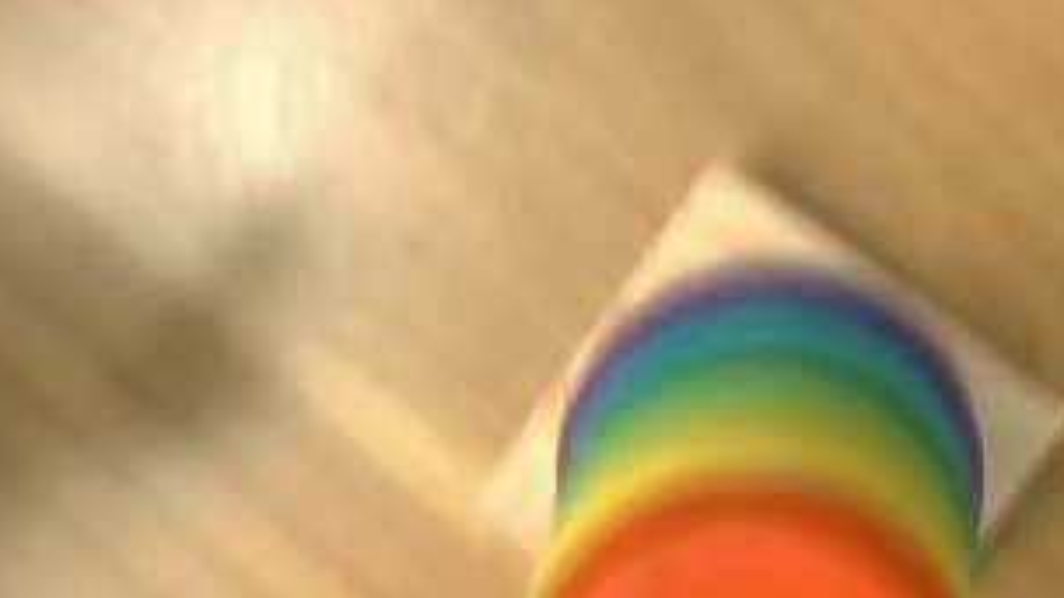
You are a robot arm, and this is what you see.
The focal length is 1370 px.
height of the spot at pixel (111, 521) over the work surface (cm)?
0.0 cm.

